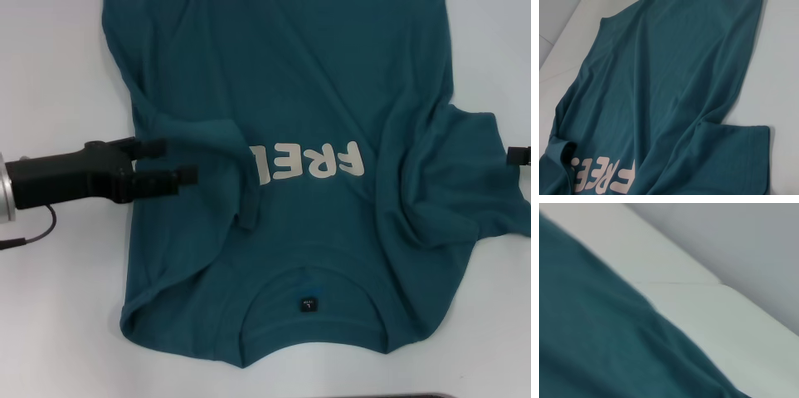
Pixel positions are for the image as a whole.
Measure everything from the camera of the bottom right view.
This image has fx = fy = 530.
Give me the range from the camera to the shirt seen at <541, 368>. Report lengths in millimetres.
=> ~414mm
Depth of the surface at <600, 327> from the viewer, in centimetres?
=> ~52.9cm
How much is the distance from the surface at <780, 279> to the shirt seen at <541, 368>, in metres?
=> ~0.582m
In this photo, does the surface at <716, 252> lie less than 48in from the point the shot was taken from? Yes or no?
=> yes
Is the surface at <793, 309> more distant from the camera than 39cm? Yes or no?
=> yes
